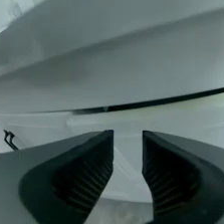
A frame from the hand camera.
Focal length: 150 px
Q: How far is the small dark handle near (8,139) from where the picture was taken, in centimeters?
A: roughly 44.8 centimeters
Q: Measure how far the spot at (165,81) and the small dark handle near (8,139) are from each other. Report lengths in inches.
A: roughly 19.4 inches
